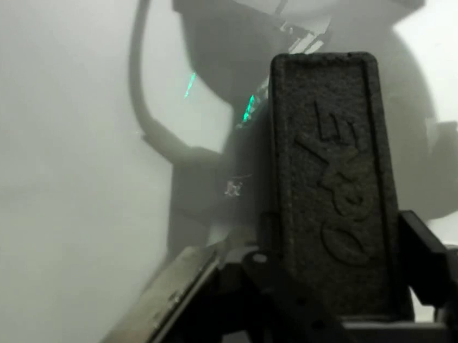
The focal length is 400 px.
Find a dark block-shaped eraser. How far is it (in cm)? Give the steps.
Location: (337, 209)
Opposite edges: (312, 54), (350, 316)
Size in pixels = sqrt((350 - 312)**2 + (316 - 54)**2) = 265 px
Physical size ~ 11.0 cm
Depth = focal length * physical size / size in pixels = 400 * 11.0 / 265 = 16.6 cm
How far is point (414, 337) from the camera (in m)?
0.093
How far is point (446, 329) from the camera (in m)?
0.096
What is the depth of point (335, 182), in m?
0.156
